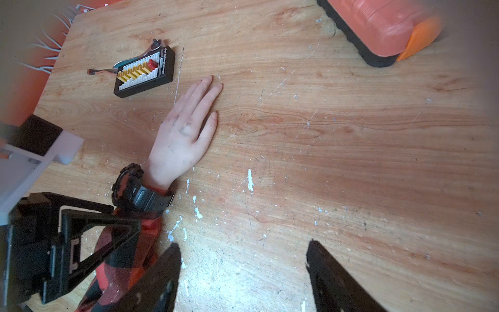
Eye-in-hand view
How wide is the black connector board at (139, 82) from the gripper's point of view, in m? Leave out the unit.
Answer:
0.067
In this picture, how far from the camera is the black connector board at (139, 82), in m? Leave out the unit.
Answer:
0.354
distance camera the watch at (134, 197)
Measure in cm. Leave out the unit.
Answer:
22.6
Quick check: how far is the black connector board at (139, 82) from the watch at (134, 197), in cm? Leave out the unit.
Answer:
23.6
